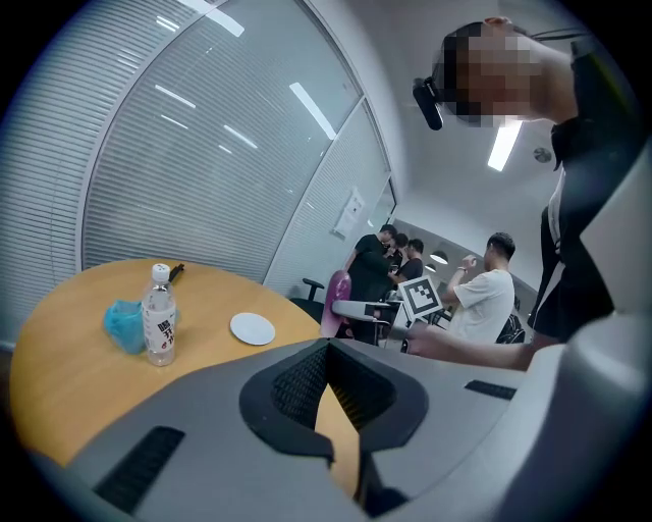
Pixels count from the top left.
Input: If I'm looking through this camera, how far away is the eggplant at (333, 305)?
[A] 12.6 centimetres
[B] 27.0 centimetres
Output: [B] 27.0 centimetres
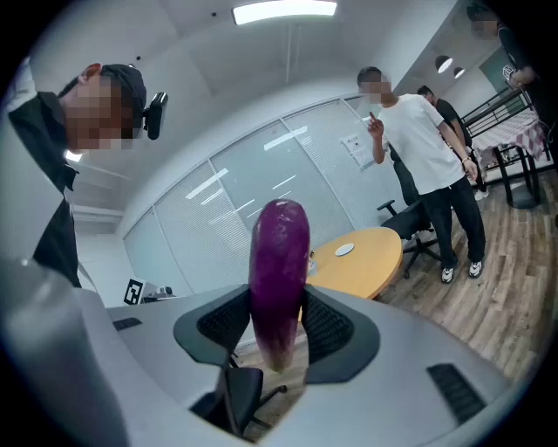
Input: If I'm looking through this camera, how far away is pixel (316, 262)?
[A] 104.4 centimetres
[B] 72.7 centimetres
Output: [A] 104.4 centimetres
